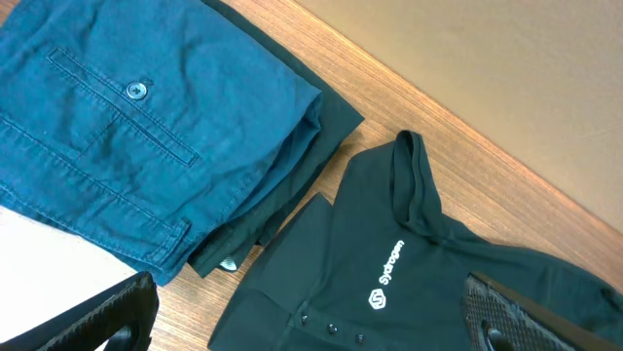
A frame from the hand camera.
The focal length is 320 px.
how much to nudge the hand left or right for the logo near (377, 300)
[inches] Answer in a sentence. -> The left-right offset of the logo near (377, 300) with respect to the end effector is 3.1 inches to the right.
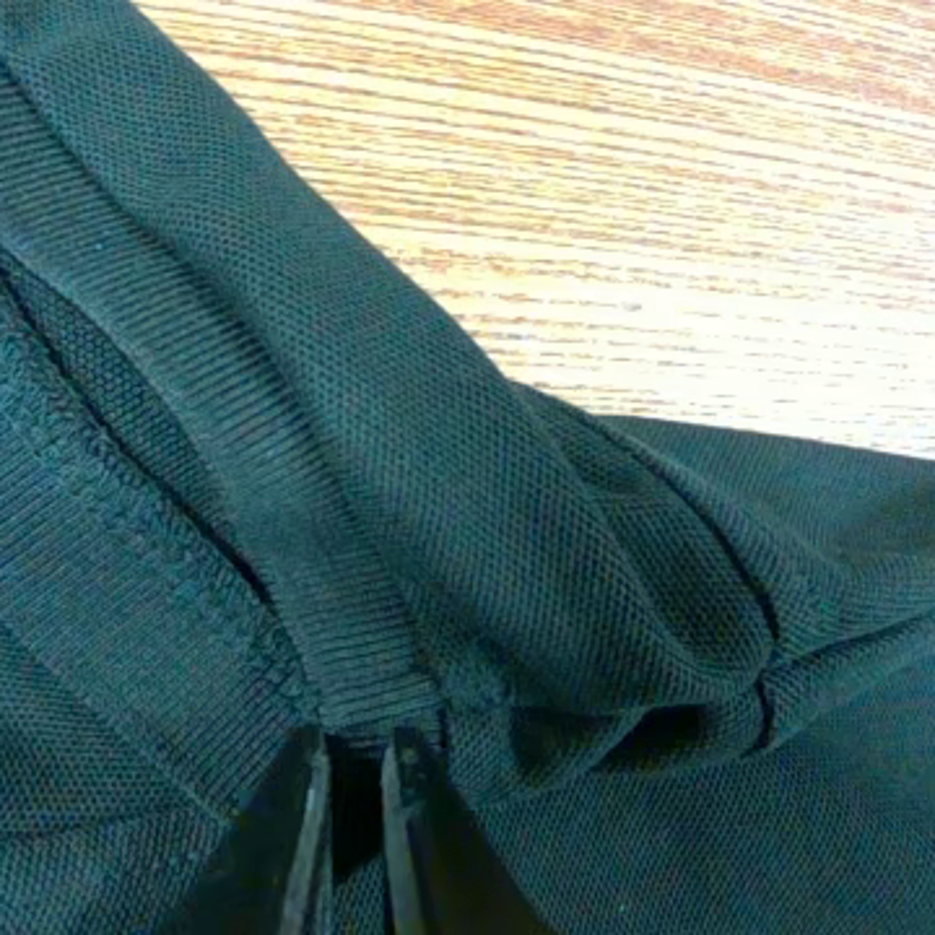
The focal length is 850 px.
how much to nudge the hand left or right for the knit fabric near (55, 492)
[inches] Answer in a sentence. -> The left-right offset of the knit fabric near (55, 492) with respect to the end effector is 1.4 inches to the left.
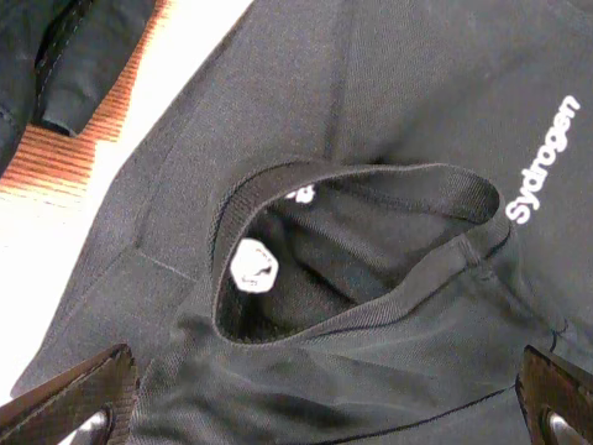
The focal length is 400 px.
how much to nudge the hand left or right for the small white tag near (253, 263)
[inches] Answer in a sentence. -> The left-right offset of the small white tag near (253, 263) with respect to the end effector is 1.0 inches to the left.
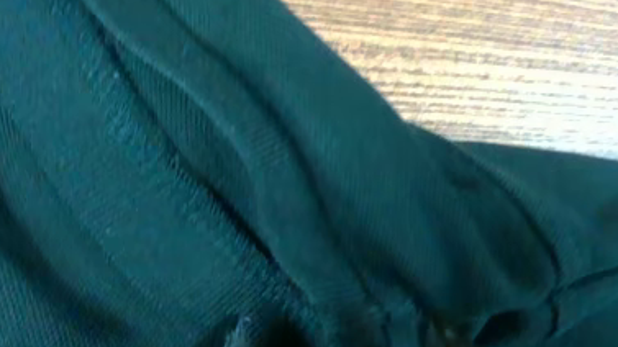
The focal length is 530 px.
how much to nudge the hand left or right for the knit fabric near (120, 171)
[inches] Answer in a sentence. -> The left-right offset of the knit fabric near (120, 171) with respect to the end effector is 1.8 inches to the left.
